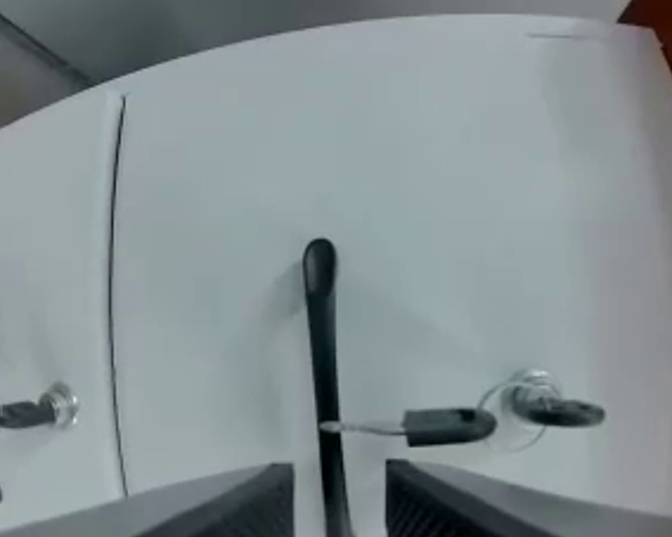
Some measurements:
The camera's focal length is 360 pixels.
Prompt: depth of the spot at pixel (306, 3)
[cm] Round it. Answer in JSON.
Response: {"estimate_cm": 51}

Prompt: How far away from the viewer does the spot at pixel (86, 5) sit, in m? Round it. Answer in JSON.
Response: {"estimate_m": 0.42}

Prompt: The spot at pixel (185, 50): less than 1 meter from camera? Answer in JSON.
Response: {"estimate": true}

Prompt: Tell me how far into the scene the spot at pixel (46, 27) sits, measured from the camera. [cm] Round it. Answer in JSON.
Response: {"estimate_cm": 43}

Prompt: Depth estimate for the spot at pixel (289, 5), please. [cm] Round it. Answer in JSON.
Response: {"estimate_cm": 51}

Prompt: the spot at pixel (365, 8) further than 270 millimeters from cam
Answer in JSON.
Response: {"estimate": true}

